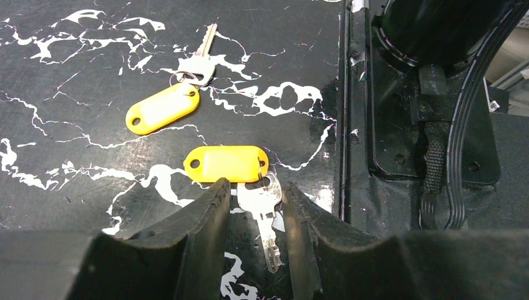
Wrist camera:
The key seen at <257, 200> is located 0.9cm from the end effector's fingertips.
